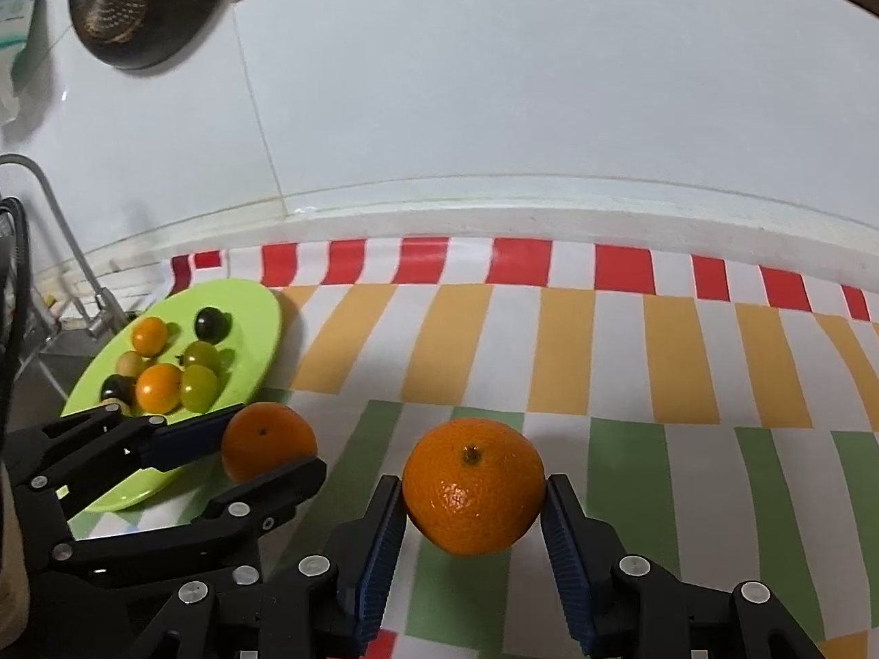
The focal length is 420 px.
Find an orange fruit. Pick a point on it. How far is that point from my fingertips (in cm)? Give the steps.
Where the fingertips would meet: at (477, 489), depth ≈ 12.9 cm
Orange fruit: at (472, 478), depth ≈ 9.9 cm
Forward = object depth - fingertip depth = 9.9 - 12.9 = -3.0 cm
Right of the fingertips ≈ -0.1 cm
Down from the fingertips ≈ -1.1 cm
Total distance = sqrt(forward^2 + right^2 + down^2) = sqrt((-3.0)^2 + (-0.1)^2 + (-1.1)^2) = 3.2 cm
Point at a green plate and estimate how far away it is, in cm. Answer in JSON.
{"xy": [248, 349], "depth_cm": 24.7}
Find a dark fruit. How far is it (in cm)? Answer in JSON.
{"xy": [211, 324], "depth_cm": 26.0}
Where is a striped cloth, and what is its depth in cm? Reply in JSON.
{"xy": [753, 423], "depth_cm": 18.5}
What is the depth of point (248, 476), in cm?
14.6
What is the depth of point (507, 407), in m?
0.211
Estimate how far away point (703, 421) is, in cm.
19.1
